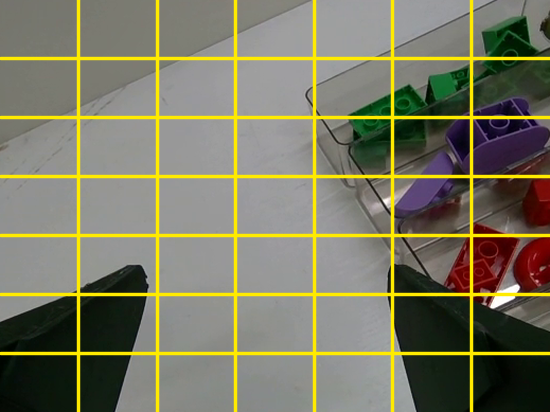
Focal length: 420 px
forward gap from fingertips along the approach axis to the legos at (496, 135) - 156 millimetres
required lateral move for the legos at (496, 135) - Right
